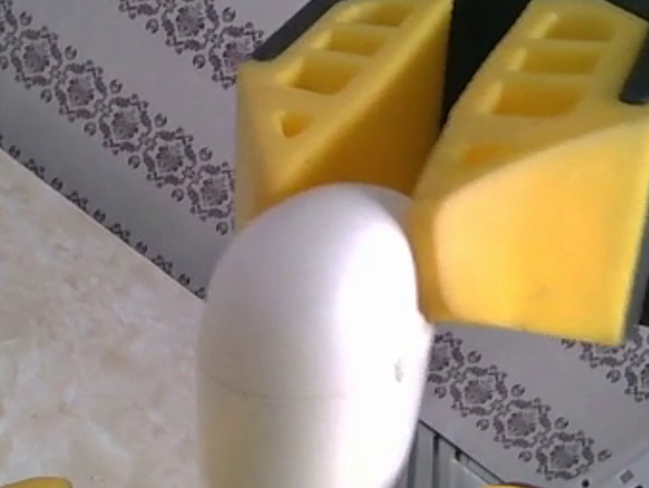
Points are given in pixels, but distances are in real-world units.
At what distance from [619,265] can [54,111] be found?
787 mm

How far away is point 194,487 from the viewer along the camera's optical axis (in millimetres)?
547

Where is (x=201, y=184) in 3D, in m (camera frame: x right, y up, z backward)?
(-0.132, 0.063, -0.802)

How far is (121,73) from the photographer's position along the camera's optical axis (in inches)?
30.60

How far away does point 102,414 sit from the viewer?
0.546m

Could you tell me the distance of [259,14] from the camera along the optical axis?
73.8 cm

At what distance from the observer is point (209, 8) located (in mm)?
743

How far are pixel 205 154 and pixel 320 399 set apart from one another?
28.93 inches

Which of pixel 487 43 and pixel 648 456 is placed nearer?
pixel 487 43

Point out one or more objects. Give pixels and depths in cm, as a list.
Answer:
- case (309, 374): 7.4 cm

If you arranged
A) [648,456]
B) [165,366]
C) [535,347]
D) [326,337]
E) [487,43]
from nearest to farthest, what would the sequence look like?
[326,337] → [487,43] → [648,456] → [165,366] → [535,347]

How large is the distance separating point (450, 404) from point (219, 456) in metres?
0.790

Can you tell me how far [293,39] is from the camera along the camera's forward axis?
132 millimetres

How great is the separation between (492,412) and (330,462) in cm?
79.5

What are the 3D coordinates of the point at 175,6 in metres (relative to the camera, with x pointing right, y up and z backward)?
(-0.150, 0.238, -0.748)

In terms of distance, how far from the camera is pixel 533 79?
0.357 ft

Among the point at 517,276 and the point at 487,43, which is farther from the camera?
the point at 487,43

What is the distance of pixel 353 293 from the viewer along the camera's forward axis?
78mm
